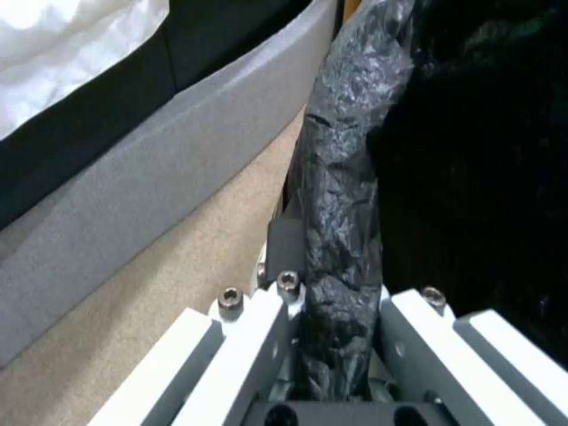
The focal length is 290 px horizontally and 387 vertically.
- the surface at (93, 75) observed depth (inches): 14
- line length the surface at (344, 94) to the surface at (159, 90) (inches): 18
- farther from viewpoint the surface at (344, 94) vs the surface at (159, 90): surface at (159, 90)
